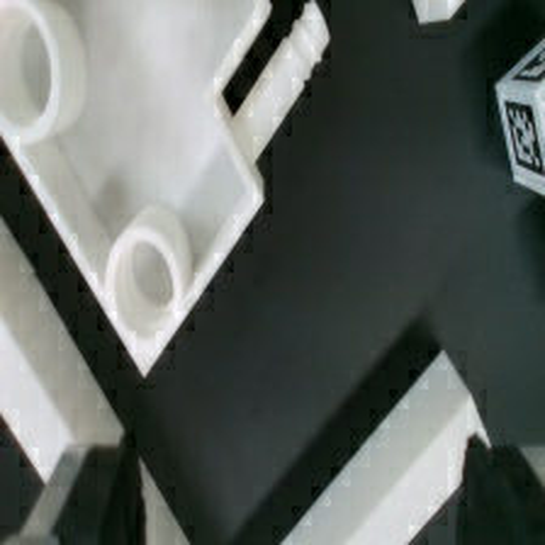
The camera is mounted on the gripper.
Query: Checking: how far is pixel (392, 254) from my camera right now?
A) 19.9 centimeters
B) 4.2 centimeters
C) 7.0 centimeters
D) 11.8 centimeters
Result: A)
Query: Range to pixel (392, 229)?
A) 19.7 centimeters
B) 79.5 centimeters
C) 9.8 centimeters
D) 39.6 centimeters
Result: A)
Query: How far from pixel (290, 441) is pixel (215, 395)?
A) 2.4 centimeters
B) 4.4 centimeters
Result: B)
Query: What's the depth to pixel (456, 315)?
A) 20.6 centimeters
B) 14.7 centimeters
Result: A)
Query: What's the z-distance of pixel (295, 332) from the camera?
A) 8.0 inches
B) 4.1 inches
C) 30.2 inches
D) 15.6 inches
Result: A)
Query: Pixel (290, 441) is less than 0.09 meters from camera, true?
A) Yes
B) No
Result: B)
